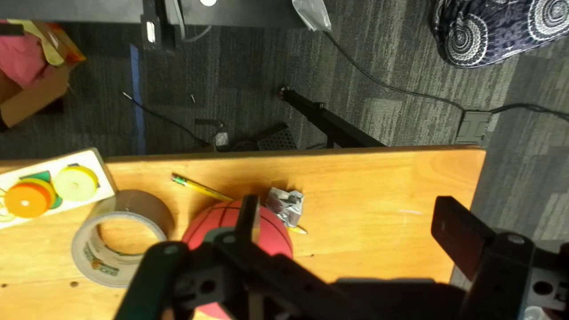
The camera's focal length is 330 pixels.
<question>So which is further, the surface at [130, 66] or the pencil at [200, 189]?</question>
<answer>the surface at [130, 66]</answer>
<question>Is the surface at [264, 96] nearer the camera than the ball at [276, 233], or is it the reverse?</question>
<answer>the ball at [276, 233]</answer>
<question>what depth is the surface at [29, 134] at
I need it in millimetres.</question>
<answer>1254 millimetres</answer>
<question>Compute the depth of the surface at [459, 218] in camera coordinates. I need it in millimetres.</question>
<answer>139 millimetres</answer>
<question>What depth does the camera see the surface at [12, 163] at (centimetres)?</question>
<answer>33.7 centimetres</answer>
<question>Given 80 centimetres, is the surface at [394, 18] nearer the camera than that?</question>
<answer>no</answer>
